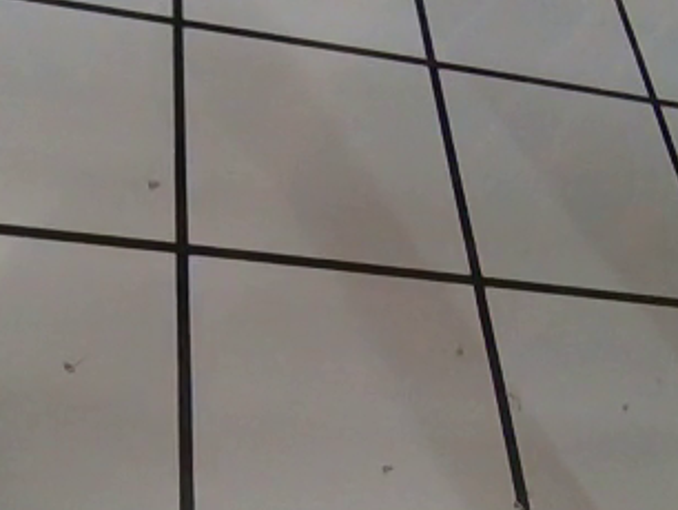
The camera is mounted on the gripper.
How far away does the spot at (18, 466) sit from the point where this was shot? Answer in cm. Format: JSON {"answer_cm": 21.1}
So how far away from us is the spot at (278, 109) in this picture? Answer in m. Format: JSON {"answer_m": 0.315}
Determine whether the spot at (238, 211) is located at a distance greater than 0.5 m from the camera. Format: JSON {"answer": false}
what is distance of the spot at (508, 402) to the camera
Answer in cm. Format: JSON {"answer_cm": 27.6}
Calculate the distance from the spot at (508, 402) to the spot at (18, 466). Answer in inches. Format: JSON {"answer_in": 5.8}
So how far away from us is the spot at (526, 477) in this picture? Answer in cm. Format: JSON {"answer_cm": 26.3}
